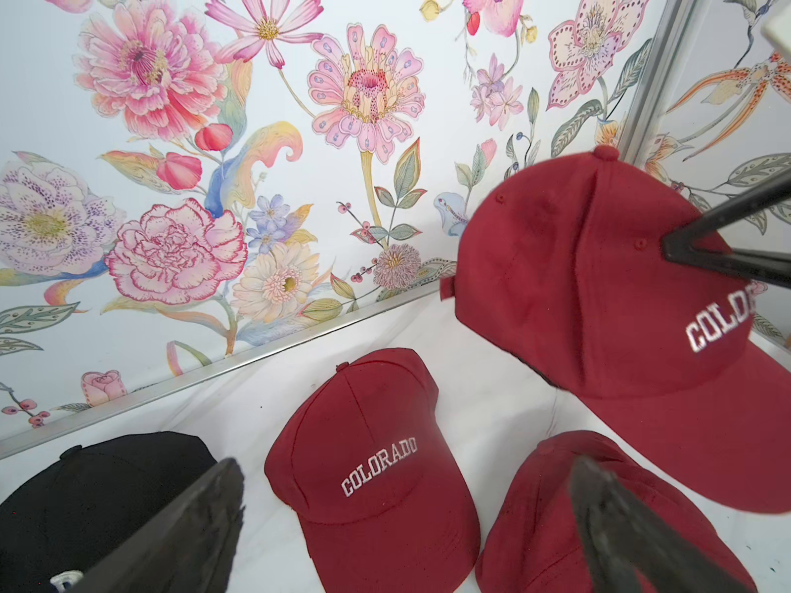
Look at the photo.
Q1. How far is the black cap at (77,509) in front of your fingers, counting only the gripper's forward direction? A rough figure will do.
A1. Around 107mm to go.

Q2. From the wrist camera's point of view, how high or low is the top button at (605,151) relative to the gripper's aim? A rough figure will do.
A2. Target offset 65mm up.

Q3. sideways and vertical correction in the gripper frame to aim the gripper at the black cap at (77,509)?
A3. The gripper should go 275mm to the left and 191mm down.

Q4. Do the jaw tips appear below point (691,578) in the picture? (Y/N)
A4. N.

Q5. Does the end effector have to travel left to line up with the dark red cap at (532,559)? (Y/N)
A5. N

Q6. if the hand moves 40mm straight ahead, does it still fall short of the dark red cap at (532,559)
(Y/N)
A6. Y

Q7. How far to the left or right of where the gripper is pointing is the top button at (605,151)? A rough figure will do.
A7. 130mm to the right, more or less.

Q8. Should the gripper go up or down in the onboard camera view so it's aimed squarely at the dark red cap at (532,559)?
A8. Direction: down.

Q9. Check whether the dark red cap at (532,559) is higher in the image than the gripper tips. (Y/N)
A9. N.

